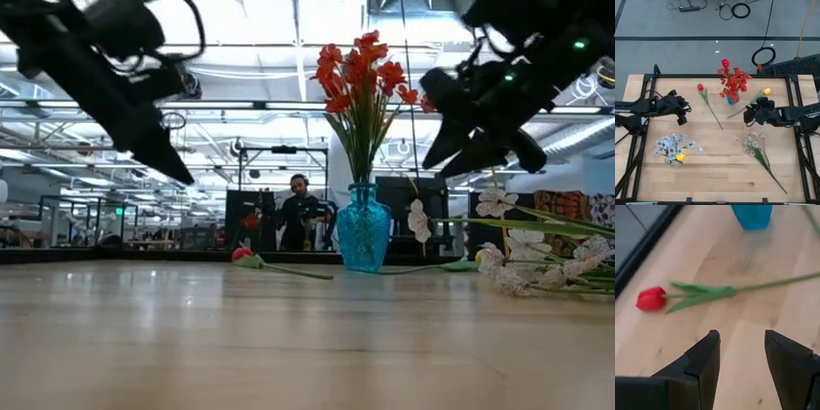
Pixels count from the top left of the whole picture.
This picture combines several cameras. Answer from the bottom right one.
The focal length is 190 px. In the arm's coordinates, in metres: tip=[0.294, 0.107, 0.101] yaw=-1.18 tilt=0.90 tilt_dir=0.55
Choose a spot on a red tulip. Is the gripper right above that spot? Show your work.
Red tulip: pixel (651, 298)
Spot straight below the gripper: (755, 376)
Error right in the picture ~ -0.134 m
Error up in the picture ~ 0.106 m
Picture right, in the arm's axes = (cos(yaw), sin(yaw)) = (cos(-1.18), sin(-1.18)) = (0.381, -0.925)
Picture up, in the arm's axes = (-sin(yaw), cos(yaw)) = (0.925, 0.381)
Move = error right * picture right + error up * picture up = -0.134 * (0.381, -0.925) + 0.106 * (0.925, 0.381) = (0.047, 0.164) m
New position = tip + move = (0.294, 0.107) + (0.047, 0.164) = (0.341, 0.271) m
Distance to move = sqrt(0.047**2 + 0.164**2) = 0.171 m
Lined up (within 0.02 m)? 0.171 >= 0.02, so no
